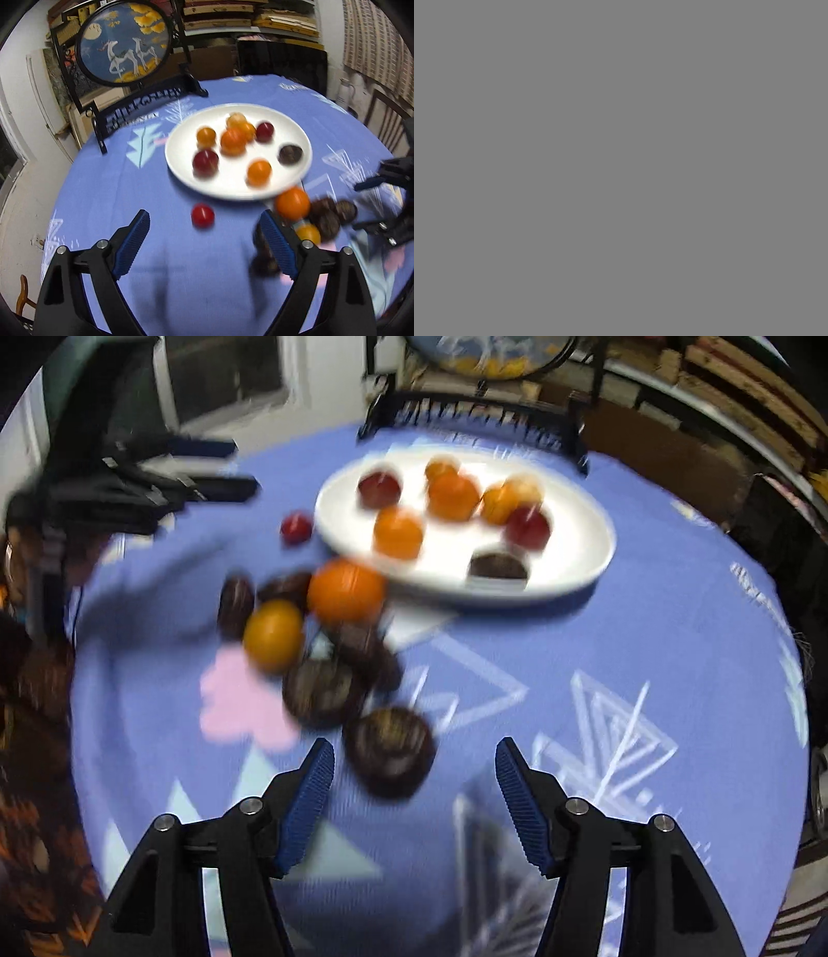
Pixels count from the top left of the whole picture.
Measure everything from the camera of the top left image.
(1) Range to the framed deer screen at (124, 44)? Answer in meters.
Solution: 0.30 meters
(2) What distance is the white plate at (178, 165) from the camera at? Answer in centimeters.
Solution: 25 centimeters
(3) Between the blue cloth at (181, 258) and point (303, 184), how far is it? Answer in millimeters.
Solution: 203 millimeters
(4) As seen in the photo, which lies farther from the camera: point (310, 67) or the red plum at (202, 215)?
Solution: point (310, 67)
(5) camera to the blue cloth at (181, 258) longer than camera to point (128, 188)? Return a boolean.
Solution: false
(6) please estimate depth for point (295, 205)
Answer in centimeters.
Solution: 16 centimeters
